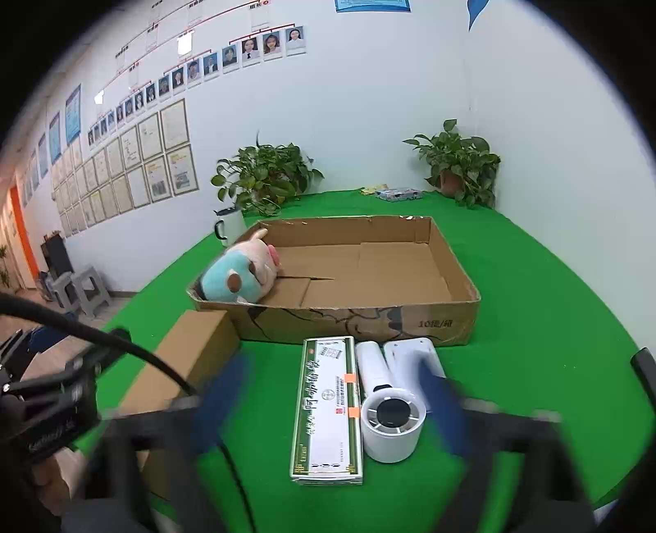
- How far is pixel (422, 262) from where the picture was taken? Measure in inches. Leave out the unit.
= 20.2
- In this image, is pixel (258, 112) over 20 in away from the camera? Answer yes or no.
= Yes.
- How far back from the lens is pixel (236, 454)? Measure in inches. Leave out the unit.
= 8.5
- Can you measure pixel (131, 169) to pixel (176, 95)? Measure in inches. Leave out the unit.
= 26.7
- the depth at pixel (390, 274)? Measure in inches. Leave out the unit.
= 19.1
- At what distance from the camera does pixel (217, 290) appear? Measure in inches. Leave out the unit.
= 13.9
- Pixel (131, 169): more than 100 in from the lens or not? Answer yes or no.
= No.
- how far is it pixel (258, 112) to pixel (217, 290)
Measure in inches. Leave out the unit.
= 48.2
